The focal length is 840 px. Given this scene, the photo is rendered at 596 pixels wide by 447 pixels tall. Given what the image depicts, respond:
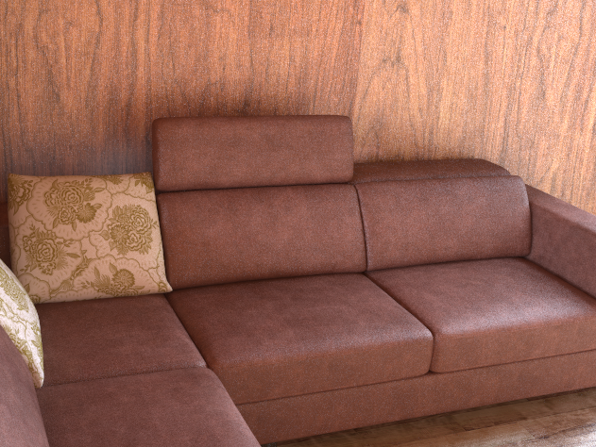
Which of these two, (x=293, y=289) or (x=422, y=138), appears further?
(x=422, y=138)

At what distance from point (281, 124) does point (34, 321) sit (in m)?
0.97

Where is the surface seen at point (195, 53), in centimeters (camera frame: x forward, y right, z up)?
(255, -32, 52)

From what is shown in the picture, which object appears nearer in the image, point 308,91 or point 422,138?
point 308,91

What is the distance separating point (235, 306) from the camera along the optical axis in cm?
227

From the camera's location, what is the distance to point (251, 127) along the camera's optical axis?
8.11ft

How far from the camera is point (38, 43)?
236 cm

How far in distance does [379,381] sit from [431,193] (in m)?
0.74

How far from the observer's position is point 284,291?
238 centimetres

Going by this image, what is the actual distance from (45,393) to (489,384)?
124 centimetres

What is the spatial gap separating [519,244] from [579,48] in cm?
85

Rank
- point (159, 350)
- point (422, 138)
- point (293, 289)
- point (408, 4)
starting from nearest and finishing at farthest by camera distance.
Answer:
point (159, 350) → point (293, 289) → point (408, 4) → point (422, 138)

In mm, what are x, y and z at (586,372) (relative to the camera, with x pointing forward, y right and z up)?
(2538, 862, -447)

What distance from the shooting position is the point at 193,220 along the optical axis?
93.9 inches

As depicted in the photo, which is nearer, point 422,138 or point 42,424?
point 42,424

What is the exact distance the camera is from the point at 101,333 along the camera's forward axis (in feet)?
6.78

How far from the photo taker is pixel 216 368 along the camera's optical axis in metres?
2.02

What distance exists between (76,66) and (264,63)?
0.59m

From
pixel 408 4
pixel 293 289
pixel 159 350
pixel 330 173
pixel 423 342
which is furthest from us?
pixel 408 4

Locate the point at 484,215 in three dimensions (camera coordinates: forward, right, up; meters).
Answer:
(2.76, 0.61, 0.03)

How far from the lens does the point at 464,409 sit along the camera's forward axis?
8.11 ft

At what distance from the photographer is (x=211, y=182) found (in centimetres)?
244

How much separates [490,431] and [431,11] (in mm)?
1378
